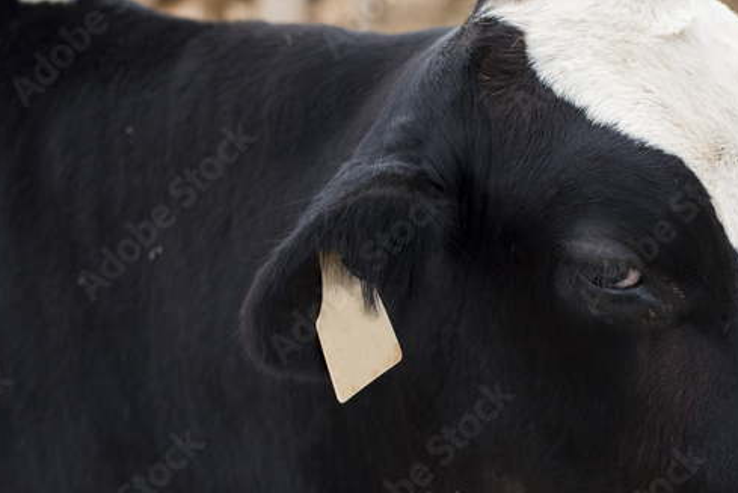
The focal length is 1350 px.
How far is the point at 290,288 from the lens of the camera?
1.64m

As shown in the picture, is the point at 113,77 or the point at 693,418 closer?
the point at 693,418

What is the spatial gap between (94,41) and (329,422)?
768 millimetres

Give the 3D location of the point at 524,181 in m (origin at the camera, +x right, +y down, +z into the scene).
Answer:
(0.20, -0.08, 1.68)

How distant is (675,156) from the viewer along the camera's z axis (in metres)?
1.60

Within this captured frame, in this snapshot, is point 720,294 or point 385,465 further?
point 385,465

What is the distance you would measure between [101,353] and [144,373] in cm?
7

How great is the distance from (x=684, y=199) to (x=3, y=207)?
1101 mm

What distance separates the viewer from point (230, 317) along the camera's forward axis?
6.64 ft

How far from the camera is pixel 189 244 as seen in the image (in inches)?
82.7

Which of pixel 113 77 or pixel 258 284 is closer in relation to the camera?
pixel 258 284

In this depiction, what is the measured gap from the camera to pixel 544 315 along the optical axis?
170 cm

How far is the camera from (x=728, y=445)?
160 cm

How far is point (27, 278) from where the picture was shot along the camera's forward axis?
2.12 m

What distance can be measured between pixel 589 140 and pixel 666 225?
0.50 feet

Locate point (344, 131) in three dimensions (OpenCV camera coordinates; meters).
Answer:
(-0.03, -0.17, 2.02)

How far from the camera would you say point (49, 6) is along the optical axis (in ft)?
7.44

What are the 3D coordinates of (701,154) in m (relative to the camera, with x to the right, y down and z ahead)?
(0.40, -0.11, 1.60)

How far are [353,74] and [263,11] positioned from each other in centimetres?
572

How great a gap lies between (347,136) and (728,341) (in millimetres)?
675

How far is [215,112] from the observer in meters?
2.15
